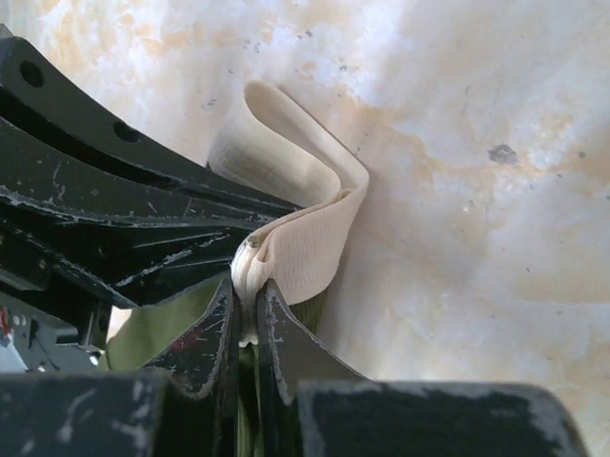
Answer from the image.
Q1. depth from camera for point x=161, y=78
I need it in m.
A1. About 0.239 meters.

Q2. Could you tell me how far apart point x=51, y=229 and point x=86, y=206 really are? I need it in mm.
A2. Roughly 18 millimeters in a straight line.

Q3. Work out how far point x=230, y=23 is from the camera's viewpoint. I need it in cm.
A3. The camera is 20.3 centimeters from point x=230, y=23.

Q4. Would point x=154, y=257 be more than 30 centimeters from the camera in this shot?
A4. no

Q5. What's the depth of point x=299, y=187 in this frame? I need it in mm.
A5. Maybe 177 millimeters.

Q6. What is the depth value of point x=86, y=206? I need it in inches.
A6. Point x=86, y=206 sits about 4.8 inches away.

